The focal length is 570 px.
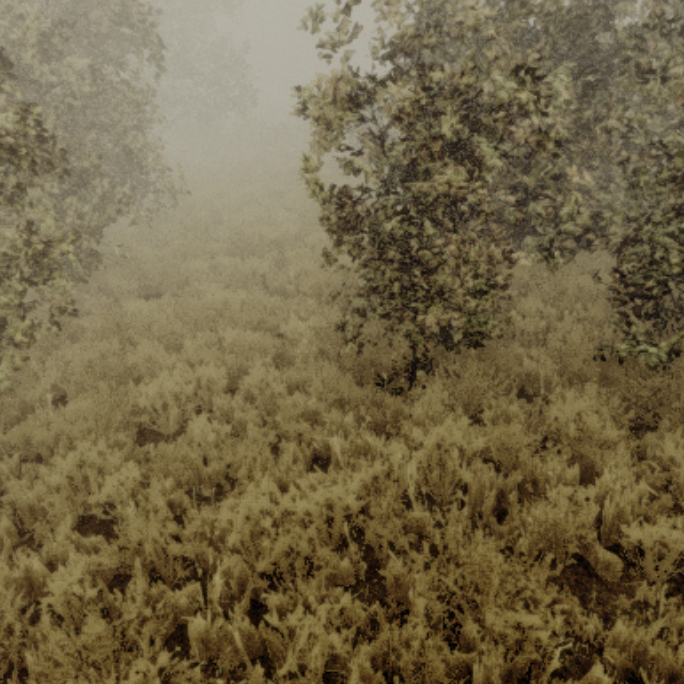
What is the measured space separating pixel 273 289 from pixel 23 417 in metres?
4.35

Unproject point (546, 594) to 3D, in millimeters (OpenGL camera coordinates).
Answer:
(1301, -1623, -3859)

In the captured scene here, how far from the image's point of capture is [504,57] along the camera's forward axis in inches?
243

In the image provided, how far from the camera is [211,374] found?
6202 millimetres

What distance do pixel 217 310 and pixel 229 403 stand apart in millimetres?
2714

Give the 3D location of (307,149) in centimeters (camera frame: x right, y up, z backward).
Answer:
(-161, 854, -2472)

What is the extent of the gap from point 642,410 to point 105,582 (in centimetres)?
528

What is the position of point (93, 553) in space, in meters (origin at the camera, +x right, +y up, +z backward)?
(-1.83, -1.54, -4.07)

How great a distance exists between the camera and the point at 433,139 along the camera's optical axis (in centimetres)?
391

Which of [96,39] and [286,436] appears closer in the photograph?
[286,436]

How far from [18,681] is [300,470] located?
242cm

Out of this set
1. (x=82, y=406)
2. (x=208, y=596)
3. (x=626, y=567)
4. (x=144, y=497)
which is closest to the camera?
(x=208, y=596)

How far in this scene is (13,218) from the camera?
25.4 ft

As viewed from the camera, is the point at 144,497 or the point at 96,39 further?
the point at 96,39

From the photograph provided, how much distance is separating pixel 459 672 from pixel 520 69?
157 inches

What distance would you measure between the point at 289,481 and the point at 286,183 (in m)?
14.7

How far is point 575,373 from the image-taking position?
642cm

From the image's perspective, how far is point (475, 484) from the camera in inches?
186

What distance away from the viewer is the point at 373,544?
419 centimetres

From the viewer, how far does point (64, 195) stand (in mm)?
8489

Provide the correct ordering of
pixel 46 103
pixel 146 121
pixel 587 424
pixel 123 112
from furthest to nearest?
1. pixel 146 121
2. pixel 123 112
3. pixel 46 103
4. pixel 587 424

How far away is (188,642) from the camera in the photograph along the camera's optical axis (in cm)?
377

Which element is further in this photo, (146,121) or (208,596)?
(146,121)
